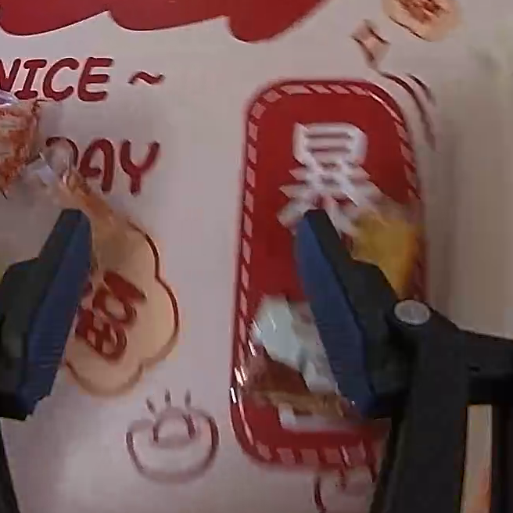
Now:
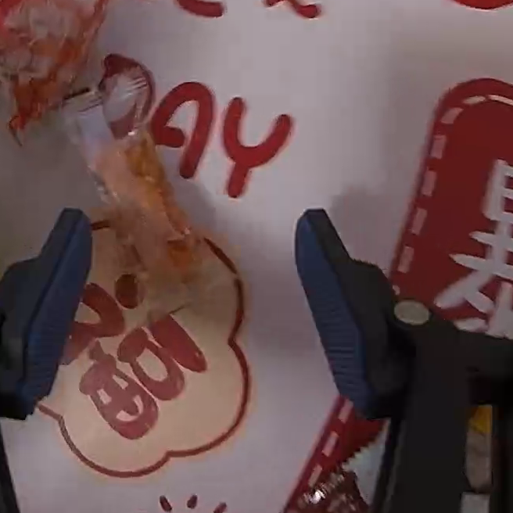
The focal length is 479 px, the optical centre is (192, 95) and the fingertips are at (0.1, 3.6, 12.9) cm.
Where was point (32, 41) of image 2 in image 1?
[1, 137]
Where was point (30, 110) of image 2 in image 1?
[8, 176]
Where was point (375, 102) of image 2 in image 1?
[207, 118]
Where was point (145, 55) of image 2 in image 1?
[67, 132]
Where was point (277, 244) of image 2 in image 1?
[167, 214]
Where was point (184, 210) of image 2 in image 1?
[109, 210]
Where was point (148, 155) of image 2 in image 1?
[78, 180]
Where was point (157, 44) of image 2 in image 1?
[73, 124]
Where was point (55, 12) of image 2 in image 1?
[10, 118]
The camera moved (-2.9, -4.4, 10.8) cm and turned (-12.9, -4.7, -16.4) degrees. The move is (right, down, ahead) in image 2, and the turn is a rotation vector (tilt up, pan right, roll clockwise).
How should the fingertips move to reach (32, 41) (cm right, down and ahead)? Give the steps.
Match in image 1: (1, 137)
Lens distortion: large, but it mostly cancels out here
Corrected for the turn = (1, 137) rotated by (12.9, 4.7, 16.4) degrees = (53, -19)
Parallax in y = -19 - 41 = -60 px
Pixels from centre = -19 - 95 = -114 px
Depth = (focal length · move down - pixels from centre · move ahead) / parallax = (479 · (-4.4) - (-114) · 10.8) / (-60) = (-2107.6 - (-1231.2)) / (-60) = -876.4 / (-60) = 14.6 cm
Right of the camera ≈ -5.1 cm
Down from the camera ≈ -1.7 cm
Offset = (right, down, depth) - fingertips = (-5.1, -1.7, 14.6) - (0.1, 3.6, 12.9) = (-5.2, -5.3, 1.7) cm
Would the fingertips close on that exact spot? no
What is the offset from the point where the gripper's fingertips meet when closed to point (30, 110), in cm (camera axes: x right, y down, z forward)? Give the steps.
Match in image 1: (8, 176)
Lens distortion: large, but it mostly cancels out here
Corrected for the turn = (8, 176) rotated by (12.9, 4.7, 16.4) degrees = (52, 20)
Parallax in y = 20 - 110 = -90 px
Pixels from centre = 20 - 95 = -75 px
Depth = (focal length · move down - pixels from centre · move ahead) / parallax = (479 · (-4.4) - (-75) · 10.8) / (-90) = (-2107.6 - (-810)) / (-90) = -1297.6 / (-90) = 14.4 cm
Right of the camera ≈ -5.1 cm
Down from the camera ≈ 0.5 cm
Offset = (right, down, depth) - fingertips = (-5.1, 0.5, 14.4) - (0.1, 3.6, 12.9) = (-5.2, -3.1, 1.5) cm
Would the fingertips close on that exact spot? no
